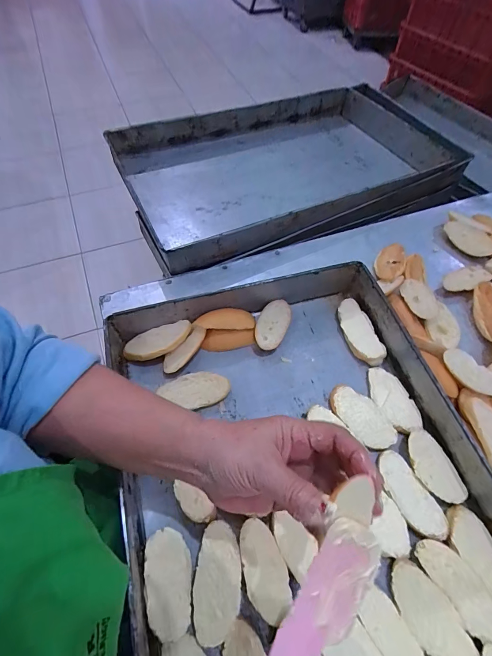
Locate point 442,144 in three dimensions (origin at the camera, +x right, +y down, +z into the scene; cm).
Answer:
(41.3, -38.6, 69.9)

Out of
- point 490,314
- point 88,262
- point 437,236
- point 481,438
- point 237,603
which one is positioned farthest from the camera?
point 88,262

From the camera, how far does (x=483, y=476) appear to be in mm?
343

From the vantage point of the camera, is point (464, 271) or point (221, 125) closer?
point (464, 271)

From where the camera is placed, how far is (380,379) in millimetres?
442

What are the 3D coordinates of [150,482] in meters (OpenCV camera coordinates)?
(-0.108, 0.174, 0.374)

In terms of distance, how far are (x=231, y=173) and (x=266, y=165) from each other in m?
0.089

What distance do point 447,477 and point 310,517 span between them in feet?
0.837

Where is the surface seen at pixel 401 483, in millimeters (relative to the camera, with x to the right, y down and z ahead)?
(173, 173, 370)

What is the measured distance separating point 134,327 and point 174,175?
40.8 centimetres

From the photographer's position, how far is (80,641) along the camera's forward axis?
0.653 feet

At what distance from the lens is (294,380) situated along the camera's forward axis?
447mm

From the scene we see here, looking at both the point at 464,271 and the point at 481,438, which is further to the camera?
the point at 464,271

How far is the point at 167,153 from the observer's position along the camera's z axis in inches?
28.69

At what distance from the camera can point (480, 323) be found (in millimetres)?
492

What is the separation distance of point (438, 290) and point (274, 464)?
1.524ft

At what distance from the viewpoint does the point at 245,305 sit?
1.575 feet

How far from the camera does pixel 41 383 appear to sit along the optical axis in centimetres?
26.6

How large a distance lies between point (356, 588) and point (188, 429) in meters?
0.151

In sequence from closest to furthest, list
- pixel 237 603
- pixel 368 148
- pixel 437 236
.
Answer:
pixel 237 603 → pixel 437 236 → pixel 368 148

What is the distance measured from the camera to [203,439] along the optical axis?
252 millimetres

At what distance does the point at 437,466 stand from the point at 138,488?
0.337 metres

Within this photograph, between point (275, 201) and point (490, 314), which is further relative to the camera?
point (275, 201)
